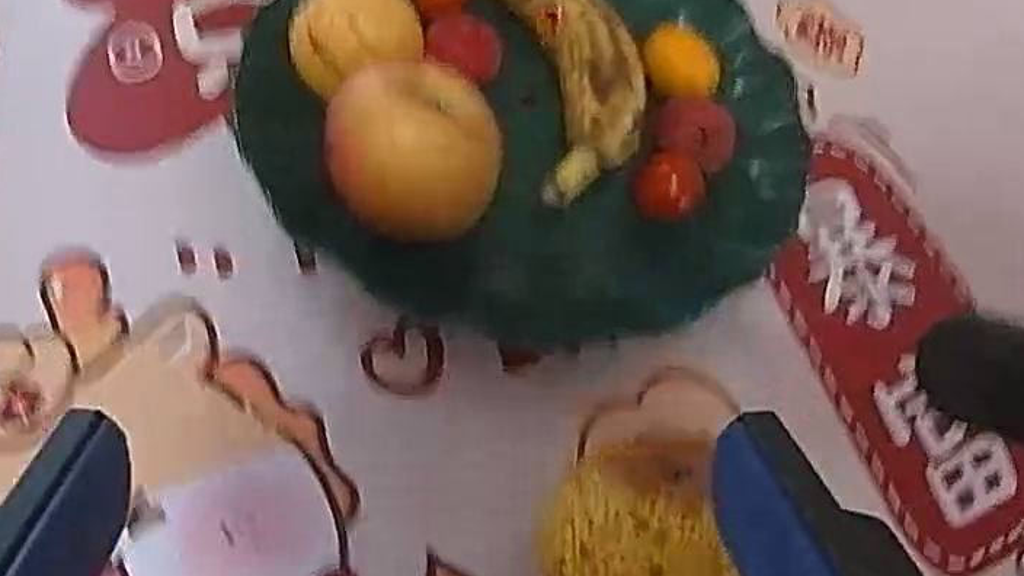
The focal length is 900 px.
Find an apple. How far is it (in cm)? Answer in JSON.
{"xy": [410, 133], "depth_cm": 29.4}
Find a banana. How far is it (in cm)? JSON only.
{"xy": [604, 88], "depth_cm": 34.3}
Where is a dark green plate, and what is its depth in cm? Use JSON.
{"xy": [588, 271], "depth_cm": 32.5}
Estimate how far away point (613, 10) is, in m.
0.372
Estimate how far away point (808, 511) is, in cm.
8.8
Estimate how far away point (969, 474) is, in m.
0.285
